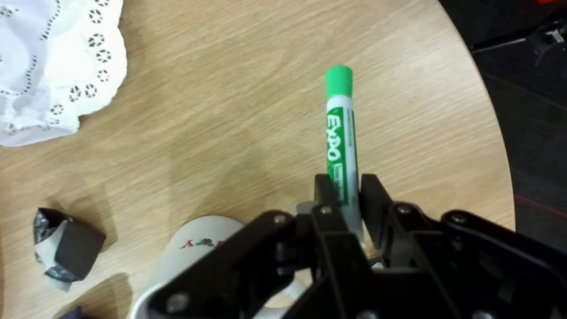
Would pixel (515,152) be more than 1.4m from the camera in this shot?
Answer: no
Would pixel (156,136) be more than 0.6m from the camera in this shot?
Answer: no
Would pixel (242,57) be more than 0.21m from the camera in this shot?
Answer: yes
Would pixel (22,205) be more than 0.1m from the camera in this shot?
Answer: yes
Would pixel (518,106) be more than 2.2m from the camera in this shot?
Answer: no
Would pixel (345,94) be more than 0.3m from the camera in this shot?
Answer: no
